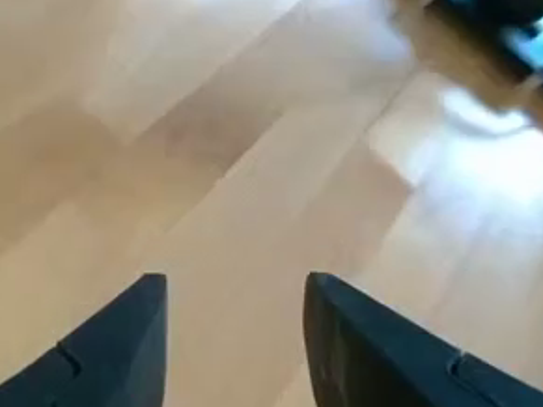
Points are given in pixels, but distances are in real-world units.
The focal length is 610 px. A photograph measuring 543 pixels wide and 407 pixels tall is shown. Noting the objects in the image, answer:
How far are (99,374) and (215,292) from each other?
0.766 feet

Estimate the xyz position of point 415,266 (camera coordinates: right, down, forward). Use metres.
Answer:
(0.082, 0.037, 0.374)

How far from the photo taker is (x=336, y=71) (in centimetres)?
42.9

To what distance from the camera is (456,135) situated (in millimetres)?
456

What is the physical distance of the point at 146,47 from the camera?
1.174 feet

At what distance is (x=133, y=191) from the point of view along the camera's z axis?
0.30m

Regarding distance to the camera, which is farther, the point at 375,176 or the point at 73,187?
the point at 375,176

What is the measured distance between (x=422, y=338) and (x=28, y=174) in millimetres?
242

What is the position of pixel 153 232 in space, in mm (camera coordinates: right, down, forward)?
(-60, 15, 300)

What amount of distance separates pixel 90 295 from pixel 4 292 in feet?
0.13

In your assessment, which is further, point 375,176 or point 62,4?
point 375,176

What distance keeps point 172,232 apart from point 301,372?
93mm

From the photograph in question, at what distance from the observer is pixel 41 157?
0.945ft

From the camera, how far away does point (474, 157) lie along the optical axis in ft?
1.49

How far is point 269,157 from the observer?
36.1cm

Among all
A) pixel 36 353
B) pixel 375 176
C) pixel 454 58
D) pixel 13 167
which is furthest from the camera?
pixel 454 58

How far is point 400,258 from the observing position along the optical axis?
0.37 m

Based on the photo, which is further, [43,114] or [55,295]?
[43,114]

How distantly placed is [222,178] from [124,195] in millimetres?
61

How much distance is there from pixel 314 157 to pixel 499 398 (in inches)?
12.37

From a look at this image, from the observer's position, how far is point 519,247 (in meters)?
0.43

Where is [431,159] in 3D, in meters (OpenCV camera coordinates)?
(0.105, -0.030, 0.430)

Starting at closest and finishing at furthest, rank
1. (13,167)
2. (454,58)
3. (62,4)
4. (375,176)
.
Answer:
(13,167) < (62,4) < (375,176) < (454,58)
